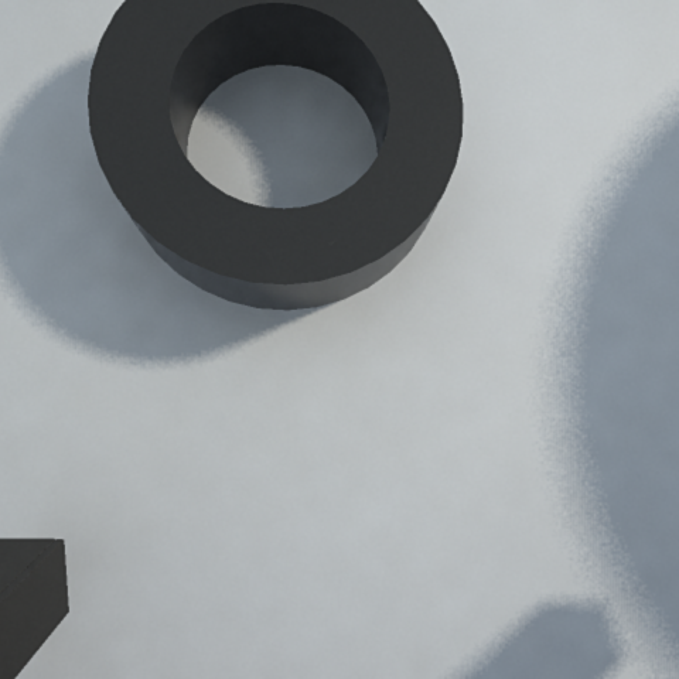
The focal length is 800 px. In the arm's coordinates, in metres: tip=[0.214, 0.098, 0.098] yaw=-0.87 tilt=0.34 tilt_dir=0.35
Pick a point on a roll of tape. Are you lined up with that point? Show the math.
Roll of tape: pixel (234, 236)
Where the gripper would land: (386, 564)
Error right in the picture: about -0.024 m
Error up in the picture: about 0.048 m
Picture right, in the arm's axes = (cos(yaw), sin(yaw)) = (cos(-0.87), sin(-0.87)) = (0.645, -0.764)
Picture up, in the arm's axes = (-sin(yaw), cos(yaw)) = (0.764, 0.645)
Move = error right * picture right + error up * picture up = -0.024 * (0.645, -0.764) + 0.048 * (0.764, 0.645) = (0.021, 0.049) m
Target = tip + move = (0.214, 0.098) + (0.021, 0.049) = (0.235, 0.147) m
Length of the move = sqrt(0.021^2 + 0.049^2) = 0.053 m
Lined up (within 0.02 m)? 0.053 >= 0.02, so no
